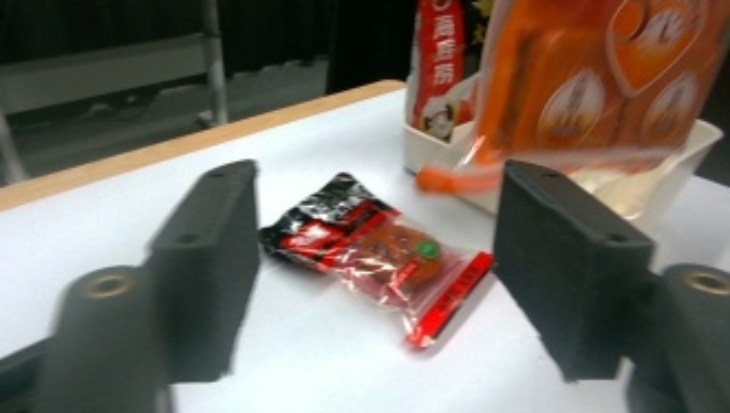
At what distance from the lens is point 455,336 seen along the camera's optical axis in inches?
12.15

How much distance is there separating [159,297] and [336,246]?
0.279 metres

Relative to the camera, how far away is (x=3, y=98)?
1.450m

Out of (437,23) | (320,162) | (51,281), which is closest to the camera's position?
(51,281)

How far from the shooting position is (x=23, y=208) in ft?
1.262

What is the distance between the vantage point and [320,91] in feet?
8.146

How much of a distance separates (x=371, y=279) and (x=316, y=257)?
0.045 m

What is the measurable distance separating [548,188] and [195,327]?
0.070 m

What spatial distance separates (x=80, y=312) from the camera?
64mm

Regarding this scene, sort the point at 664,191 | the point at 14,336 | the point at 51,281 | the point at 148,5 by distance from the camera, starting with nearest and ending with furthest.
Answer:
the point at 14,336 < the point at 51,281 < the point at 664,191 < the point at 148,5

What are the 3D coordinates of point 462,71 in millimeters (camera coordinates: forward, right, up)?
(433, 86, 120)

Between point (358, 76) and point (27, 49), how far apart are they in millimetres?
1232

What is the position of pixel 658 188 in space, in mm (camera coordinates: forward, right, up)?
(342, 206, 12)

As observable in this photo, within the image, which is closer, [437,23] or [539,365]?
[539,365]

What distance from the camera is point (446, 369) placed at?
0.939 feet

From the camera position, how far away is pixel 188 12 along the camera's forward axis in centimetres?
205.3

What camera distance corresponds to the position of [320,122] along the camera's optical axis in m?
0.572

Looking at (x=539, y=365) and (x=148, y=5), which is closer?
(x=539, y=365)

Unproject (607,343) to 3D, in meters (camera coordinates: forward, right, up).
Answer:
(0.082, 0.041, -0.023)

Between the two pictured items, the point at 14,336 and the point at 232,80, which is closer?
the point at 14,336

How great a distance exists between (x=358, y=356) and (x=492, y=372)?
81 mm

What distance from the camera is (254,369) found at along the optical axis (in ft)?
0.899

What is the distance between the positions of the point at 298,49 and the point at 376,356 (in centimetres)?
262.6
